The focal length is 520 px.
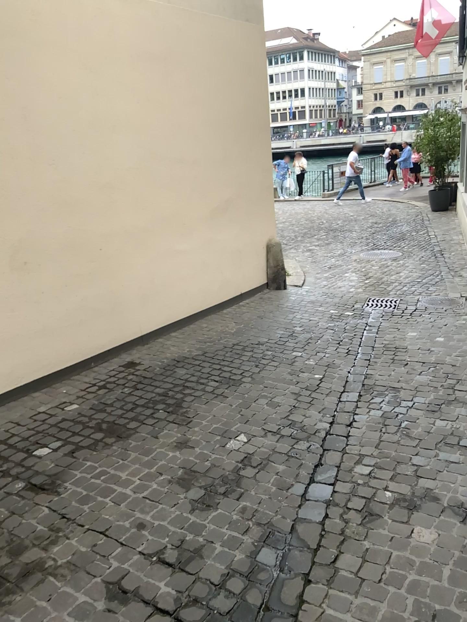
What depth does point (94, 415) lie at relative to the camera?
3584 millimetres

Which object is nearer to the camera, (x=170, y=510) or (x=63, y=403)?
(x=170, y=510)

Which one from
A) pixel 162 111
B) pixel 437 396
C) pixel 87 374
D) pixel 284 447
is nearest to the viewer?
pixel 284 447

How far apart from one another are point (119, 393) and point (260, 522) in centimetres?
184

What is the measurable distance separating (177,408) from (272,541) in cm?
152

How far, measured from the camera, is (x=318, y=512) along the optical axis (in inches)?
98.0

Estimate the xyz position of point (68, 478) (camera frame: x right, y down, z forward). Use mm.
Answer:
(-893, 949, 2836)

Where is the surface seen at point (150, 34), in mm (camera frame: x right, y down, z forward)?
(-743, -2462, 4750)

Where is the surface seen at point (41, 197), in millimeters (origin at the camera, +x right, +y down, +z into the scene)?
(-1452, -816, 3963)

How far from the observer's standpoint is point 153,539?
7.68ft

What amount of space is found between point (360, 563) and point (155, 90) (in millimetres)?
4268

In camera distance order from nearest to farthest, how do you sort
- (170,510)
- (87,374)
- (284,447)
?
(170,510) < (284,447) < (87,374)

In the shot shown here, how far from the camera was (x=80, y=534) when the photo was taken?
2395 mm

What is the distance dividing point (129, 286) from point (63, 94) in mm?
1719

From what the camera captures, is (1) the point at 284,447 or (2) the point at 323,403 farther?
(2) the point at 323,403

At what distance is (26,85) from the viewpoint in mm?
3754

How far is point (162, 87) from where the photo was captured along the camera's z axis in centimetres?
492

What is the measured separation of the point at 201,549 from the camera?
2271 mm

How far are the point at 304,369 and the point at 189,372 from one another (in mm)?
948

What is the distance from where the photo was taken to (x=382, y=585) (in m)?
2.02

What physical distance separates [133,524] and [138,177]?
128 inches

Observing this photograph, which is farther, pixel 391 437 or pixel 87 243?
pixel 87 243

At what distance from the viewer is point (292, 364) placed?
4.41 meters
